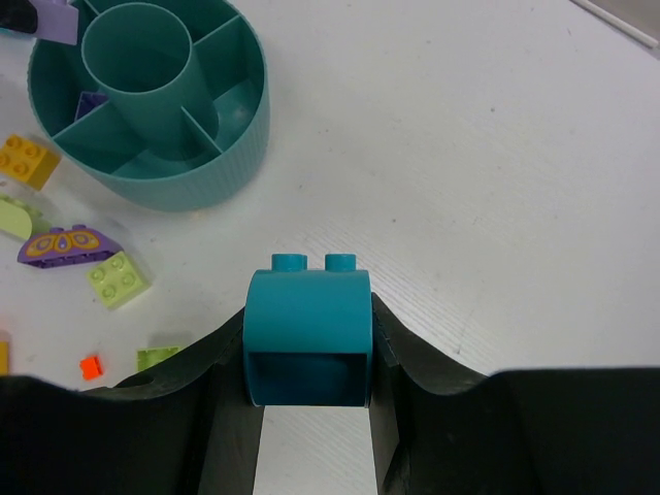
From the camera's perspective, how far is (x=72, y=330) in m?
0.312

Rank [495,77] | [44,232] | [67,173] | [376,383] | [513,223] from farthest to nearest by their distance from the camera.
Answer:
[495,77] → [513,223] → [67,173] → [44,232] → [376,383]

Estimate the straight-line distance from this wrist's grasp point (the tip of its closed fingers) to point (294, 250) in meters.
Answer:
0.198

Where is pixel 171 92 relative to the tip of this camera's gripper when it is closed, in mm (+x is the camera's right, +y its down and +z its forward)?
(-90, -113, 91)

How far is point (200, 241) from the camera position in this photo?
33.7 centimetres

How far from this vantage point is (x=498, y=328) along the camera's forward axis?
1.151 ft

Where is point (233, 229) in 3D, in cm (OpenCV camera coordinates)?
(-8.3, -1.8, 34.2)

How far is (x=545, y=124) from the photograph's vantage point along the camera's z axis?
15.73 inches

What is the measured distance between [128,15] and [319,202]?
0.187 metres

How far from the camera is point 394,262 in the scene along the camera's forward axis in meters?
0.352

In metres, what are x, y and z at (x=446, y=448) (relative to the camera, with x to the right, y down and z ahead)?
(0.014, 0.025, 0.051)

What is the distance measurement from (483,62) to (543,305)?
245mm

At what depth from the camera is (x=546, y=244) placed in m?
0.372

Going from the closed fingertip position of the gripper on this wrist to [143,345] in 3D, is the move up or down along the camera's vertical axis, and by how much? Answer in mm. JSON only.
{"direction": "down", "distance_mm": 55}

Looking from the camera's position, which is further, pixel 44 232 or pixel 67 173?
pixel 67 173

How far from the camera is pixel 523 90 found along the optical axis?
0.404 metres

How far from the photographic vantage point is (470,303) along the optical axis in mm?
352

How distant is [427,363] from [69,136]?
0.265m

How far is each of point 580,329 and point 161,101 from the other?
0.378 m

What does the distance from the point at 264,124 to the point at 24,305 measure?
233 millimetres

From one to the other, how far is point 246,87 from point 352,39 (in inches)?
4.93

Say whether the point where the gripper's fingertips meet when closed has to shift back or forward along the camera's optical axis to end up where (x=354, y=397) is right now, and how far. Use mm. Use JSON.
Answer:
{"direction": "back", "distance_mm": 40}

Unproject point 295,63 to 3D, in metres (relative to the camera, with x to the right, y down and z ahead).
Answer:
(-0.035, -0.176, 0.381)

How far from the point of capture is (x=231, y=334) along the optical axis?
10.2 cm

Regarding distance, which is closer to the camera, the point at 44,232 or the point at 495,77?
the point at 44,232

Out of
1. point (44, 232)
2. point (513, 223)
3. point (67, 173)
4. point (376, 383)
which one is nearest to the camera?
point (376, 383)

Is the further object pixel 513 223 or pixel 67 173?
pixel 513 223
